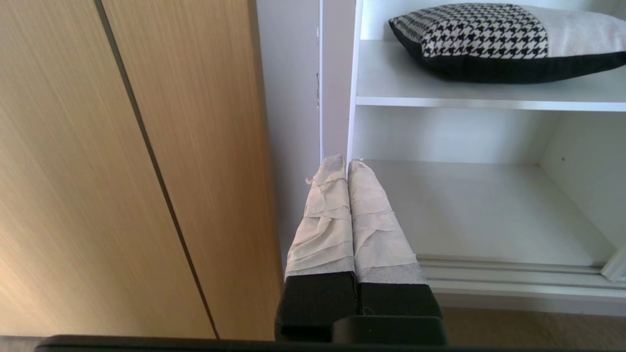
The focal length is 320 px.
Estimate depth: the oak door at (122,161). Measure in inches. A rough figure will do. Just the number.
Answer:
16
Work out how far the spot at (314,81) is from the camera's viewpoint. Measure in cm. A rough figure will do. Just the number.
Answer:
48
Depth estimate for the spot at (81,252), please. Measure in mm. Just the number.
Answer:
515
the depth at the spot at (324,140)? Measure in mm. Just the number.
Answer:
550
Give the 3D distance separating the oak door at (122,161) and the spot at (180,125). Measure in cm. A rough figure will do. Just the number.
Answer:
10
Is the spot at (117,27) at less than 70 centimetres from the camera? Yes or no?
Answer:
yes
